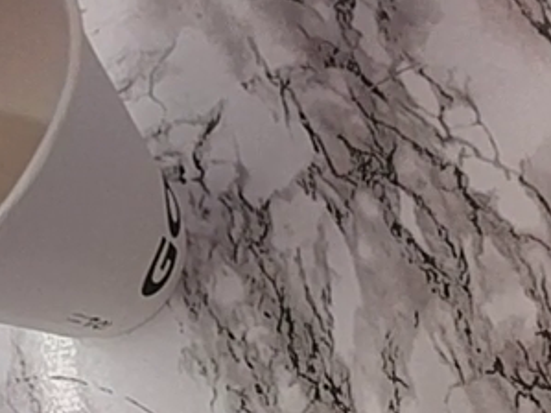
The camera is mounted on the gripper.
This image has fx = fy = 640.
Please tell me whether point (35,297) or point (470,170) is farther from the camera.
The farther one is point (470,170).
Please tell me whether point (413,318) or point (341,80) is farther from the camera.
The farther one is point (341,80).
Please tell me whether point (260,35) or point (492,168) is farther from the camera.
The farther one is point (260,35).
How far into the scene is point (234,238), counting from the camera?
Maybe 21.2 cm.
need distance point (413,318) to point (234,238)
Straight line: 6.4 cm.
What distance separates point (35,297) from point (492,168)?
That's roughly 14.9 cm.
